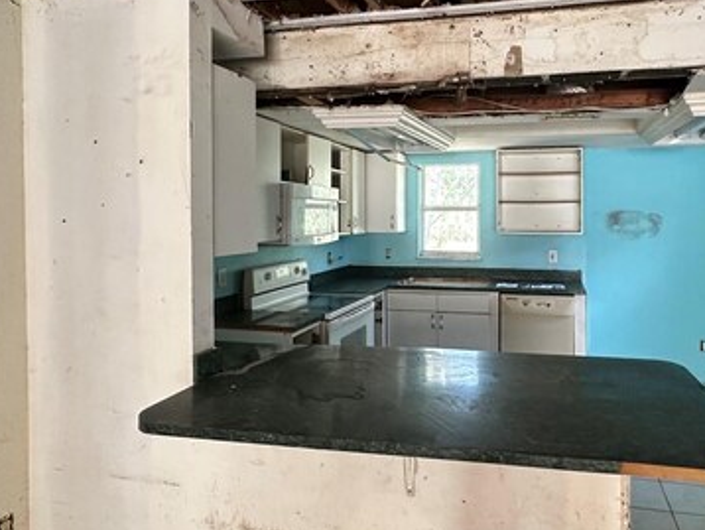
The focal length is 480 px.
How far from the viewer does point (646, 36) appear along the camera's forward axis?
1607 millimetres

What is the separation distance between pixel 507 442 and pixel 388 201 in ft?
10.9

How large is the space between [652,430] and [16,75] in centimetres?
252

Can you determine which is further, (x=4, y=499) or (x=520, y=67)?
(x=4, y=499)

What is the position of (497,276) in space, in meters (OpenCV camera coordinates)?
(1.47, 0.10, 4.61)

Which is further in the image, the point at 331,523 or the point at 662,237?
the point at 662,237

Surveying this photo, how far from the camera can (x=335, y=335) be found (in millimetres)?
3431

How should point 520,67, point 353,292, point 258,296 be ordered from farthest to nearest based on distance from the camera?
point 353,292, point 258,296, point 520,67

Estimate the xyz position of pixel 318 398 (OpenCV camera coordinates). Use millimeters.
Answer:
(-82, 415, 1634)

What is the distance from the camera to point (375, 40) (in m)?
2.02

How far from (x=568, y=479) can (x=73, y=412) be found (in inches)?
72.7

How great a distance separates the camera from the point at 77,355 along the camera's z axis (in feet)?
6.96

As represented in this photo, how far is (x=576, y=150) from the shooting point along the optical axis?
13.3 feet

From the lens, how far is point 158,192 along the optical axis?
1.88 metres

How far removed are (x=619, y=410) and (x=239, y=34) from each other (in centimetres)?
193

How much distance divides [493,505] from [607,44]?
1737mm

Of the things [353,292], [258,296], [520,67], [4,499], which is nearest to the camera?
[520,67]

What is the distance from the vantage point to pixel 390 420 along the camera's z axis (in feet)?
4.70

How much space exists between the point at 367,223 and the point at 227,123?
2.46m

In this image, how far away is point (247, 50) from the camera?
2100 mm

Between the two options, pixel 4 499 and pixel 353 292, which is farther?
pixel 353 292

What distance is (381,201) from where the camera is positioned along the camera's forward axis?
4.38 meters

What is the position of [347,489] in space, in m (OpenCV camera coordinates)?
(0.01, 0.78, 1.82)
